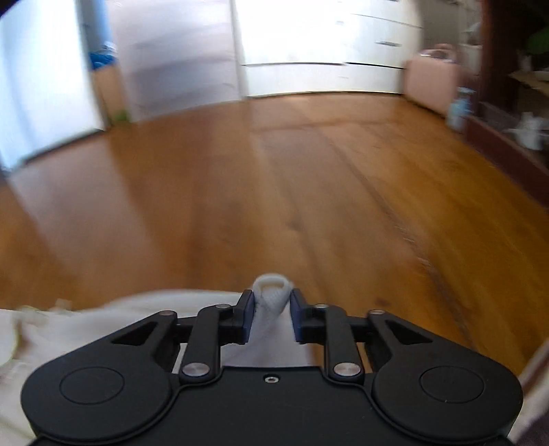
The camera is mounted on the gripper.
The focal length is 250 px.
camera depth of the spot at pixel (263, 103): 76 cm
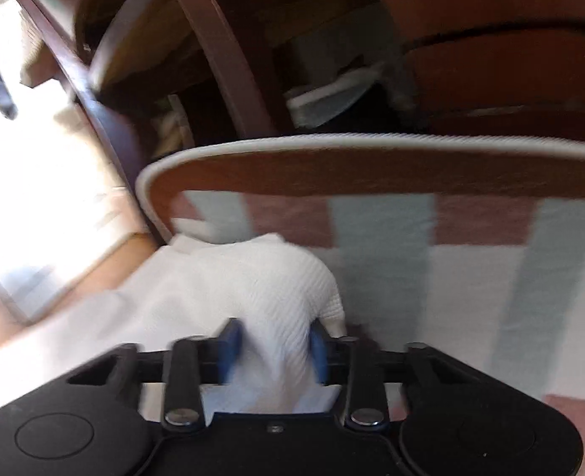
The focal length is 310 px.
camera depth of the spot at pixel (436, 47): 19 cm
